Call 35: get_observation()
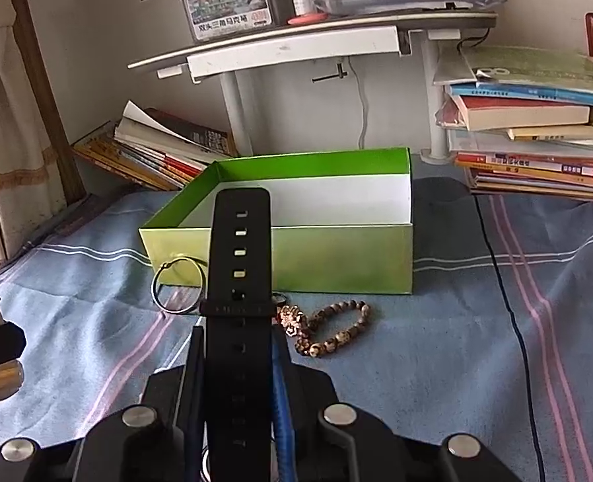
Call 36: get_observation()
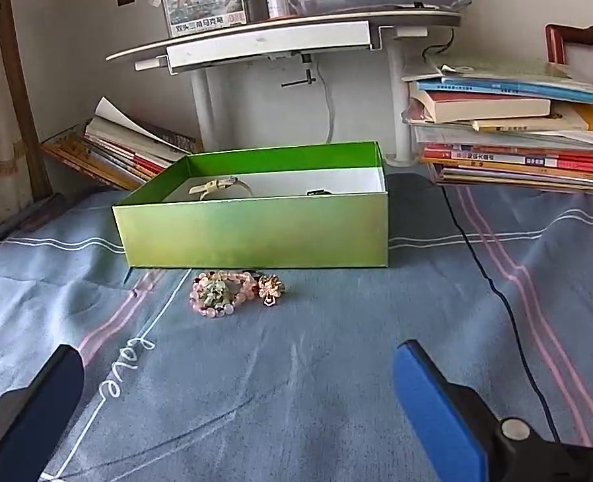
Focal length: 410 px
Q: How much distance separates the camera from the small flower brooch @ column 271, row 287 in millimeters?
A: 343 mm
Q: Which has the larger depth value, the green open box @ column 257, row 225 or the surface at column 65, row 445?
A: The green open box @ column 257, row 225
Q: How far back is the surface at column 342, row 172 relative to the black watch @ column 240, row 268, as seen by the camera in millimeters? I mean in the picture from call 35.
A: 413 mm
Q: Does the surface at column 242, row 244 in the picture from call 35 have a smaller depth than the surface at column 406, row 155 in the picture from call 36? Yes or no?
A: Yes
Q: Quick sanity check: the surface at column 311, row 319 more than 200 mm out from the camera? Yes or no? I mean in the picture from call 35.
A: Yes
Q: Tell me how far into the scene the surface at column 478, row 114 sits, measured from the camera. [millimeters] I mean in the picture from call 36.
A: 460 mm
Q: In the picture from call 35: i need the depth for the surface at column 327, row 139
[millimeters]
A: 752 mm
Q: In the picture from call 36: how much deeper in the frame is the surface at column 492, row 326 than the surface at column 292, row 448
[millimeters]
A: 67 mm
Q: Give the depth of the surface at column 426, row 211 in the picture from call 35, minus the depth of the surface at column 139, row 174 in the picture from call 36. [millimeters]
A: -173 mm
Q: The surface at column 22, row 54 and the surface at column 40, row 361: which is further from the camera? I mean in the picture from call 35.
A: The surface at column 22, row 54
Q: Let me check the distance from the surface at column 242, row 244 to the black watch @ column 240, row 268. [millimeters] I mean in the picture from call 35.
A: 9 mm
